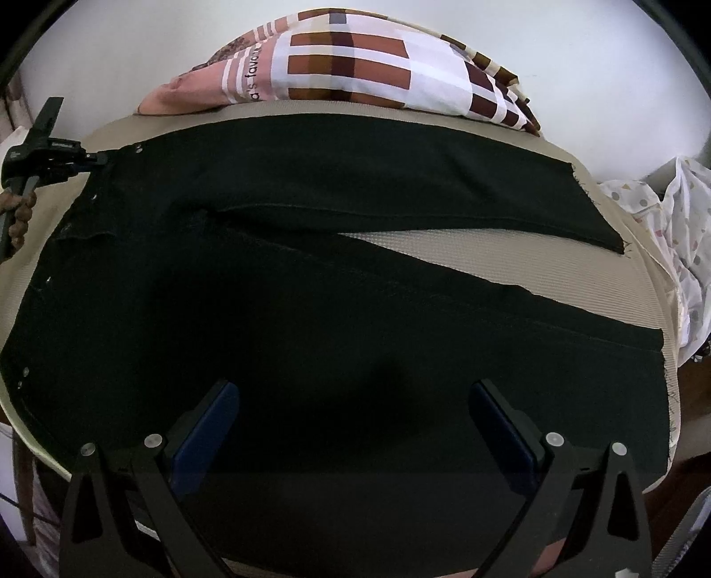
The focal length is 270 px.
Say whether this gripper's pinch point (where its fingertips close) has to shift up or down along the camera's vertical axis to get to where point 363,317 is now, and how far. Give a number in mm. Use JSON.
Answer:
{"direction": "up", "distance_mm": 26}

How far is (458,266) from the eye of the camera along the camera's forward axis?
0.18 metres

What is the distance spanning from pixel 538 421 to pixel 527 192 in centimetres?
23.5

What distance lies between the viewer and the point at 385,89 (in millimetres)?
268

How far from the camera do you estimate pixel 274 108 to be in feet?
0.88

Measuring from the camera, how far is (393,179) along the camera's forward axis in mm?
212

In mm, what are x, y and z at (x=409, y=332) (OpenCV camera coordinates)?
(30, 18, 147)

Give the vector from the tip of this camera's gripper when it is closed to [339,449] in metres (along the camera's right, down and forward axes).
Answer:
(-0.008, 0.036, -0.012)

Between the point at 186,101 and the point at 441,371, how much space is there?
1.475 ft

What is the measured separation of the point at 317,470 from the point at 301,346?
6.5cm

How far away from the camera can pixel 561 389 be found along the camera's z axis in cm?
13.8

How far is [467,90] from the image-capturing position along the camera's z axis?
27.5cm

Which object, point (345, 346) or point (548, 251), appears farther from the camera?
point (548, 251)

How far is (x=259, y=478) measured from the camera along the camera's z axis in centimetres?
10.5

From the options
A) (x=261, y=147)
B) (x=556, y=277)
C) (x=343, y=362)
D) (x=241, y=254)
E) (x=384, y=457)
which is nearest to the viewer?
(x=384, y=457)

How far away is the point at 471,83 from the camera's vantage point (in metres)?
0.27

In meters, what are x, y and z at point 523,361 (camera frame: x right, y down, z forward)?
(0.108, 0.039, 0.145)

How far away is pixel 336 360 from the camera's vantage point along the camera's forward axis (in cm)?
13.7

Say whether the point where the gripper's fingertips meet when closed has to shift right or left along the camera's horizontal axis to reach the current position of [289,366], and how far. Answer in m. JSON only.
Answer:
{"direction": "left", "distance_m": 0.034}

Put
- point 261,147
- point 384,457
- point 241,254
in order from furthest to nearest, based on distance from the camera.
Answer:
point 261,147, point 241,254, point 384,457

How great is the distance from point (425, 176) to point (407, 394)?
185 mm

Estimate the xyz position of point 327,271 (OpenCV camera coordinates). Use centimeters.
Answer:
(-1.6, -1.6, 16.0)

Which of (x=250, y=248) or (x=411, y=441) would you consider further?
(x=250, y=248)

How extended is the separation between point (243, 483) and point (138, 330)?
11.0 cm

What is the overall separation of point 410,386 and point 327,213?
0.13 meters

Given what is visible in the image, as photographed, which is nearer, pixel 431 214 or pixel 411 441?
pixel 411 441

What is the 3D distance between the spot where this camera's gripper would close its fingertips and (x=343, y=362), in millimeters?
11
